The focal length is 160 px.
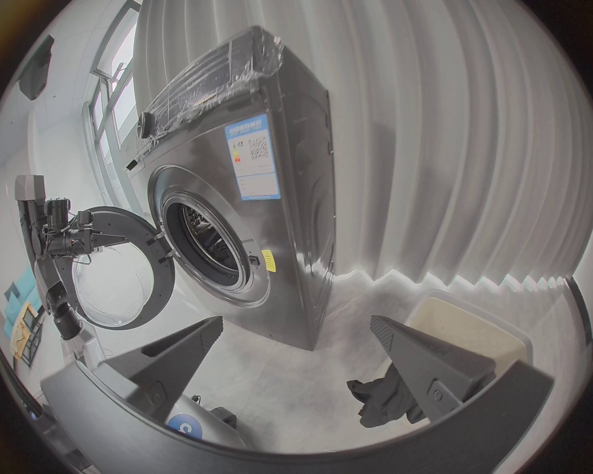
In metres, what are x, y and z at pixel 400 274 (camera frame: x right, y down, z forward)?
(0.557, 0.206, 0.761)

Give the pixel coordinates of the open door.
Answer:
(123,271)

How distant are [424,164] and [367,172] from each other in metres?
0.229

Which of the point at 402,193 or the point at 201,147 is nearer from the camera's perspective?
the point at 201,147

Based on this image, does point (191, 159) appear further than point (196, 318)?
No

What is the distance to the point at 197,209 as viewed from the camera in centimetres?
29.9

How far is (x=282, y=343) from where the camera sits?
22.82 inches

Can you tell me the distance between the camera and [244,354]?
0.548m

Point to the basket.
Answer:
[469,327]

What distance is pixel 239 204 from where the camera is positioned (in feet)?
0.810

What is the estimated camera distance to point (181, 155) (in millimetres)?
229

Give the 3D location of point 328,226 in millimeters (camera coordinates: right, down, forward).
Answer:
(98, -34, 500)

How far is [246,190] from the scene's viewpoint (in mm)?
226

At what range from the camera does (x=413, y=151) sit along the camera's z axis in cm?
45.6

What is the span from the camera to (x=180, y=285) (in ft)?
2.861

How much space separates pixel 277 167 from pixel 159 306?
2.196ft

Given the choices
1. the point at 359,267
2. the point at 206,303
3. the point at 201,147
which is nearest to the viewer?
the point at 201,147

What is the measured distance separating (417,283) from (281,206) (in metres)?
0.841

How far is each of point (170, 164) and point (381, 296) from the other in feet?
2.991
